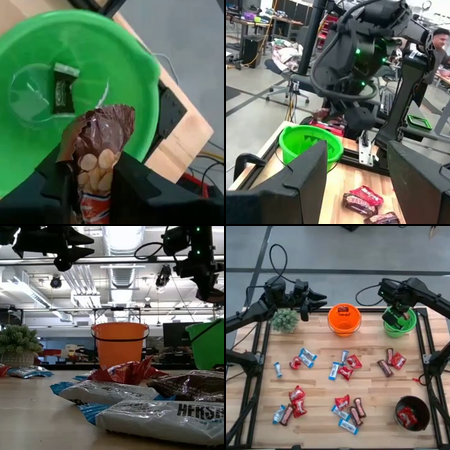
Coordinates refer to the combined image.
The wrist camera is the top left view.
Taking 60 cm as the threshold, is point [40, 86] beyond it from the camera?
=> No.
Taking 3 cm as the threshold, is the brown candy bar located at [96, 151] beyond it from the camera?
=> Yes.
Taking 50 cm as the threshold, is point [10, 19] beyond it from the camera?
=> No.
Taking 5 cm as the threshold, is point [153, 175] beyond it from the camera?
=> Yes.
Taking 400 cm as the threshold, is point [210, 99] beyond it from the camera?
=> No.
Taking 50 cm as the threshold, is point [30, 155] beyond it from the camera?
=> No.
